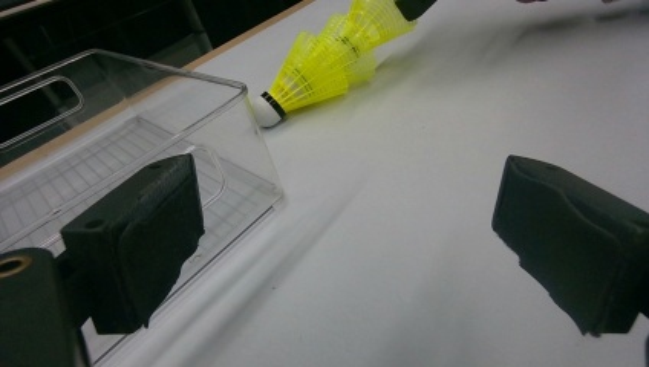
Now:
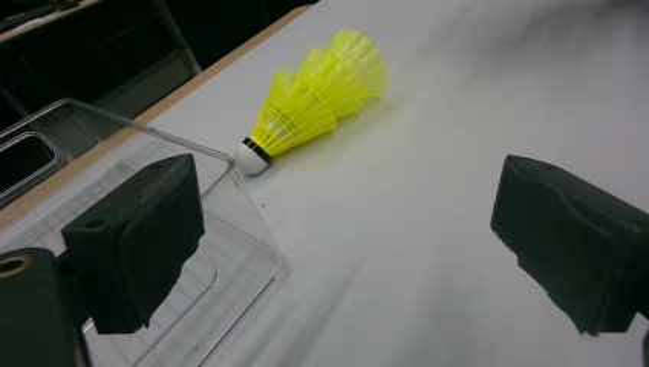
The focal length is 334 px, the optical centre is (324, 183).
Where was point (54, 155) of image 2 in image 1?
[78, 101]
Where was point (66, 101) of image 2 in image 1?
[95, 51]
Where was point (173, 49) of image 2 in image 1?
[190, 33]
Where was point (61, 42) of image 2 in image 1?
[82, 16]
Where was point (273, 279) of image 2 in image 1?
[271, 207]
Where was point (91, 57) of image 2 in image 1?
[109, 34]
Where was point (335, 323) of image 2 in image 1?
[324, 244]
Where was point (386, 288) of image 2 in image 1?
[372, 219]
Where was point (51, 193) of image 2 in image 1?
[72, 138]
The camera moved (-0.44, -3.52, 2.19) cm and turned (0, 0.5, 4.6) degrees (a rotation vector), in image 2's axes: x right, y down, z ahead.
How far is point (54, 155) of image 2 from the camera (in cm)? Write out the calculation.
Match in image 1: (78, 101)
Lens distortion: small
Corrected for the turn = (78, 101) rotated by (0, -0.5, -4.6) degrees = (68, 121)
Parallax in y = 121 − 155 = -34 px
Pixels from centre = 121 − 183 = -62 px
Depth = (focal length × move down − pixels from centre × move ahead) / parallax = (334 × (-3.52) − (-62) × 2.19) / (-34) = (-1175.68 − (-135.78)) / (-34) = -1039.9 / (-34) = 30.6 cm
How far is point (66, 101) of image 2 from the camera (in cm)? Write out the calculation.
Match in image 1: (95, 51)
Lens distortion: small
Corrected for the turn = (95, 51) rotated by (0, -0.5, -4.6) degrees = (81, 69)
Parallax in y = 69 − 101 = -32 px
Pixels from centre = 69 − 183 = -114 px
Depth = (focal length × move down − pixels from centre × move ahead) / parallax = (334 × (-3.52) − (-114) × 2.19) / (-32) = (-1175.68 − (-249.66)) / (-32) = -926.02 / (-32) = 28.9 cm
